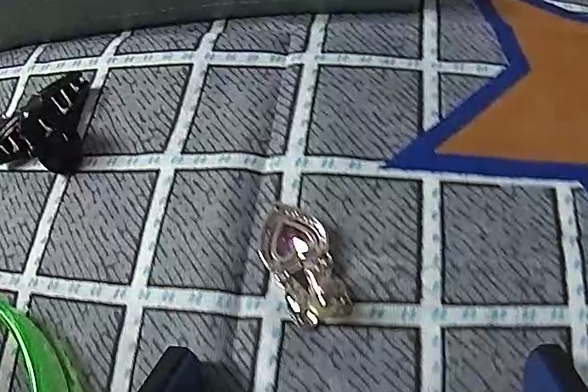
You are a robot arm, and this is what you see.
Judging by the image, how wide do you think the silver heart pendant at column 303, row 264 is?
Roughly 1.7 cm.
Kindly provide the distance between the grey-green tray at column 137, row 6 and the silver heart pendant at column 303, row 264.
Roughly 12.0 cm.
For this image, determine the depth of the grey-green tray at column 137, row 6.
Roughly 16.9 cm.
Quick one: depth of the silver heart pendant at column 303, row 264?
Roughly 13.1 cm.
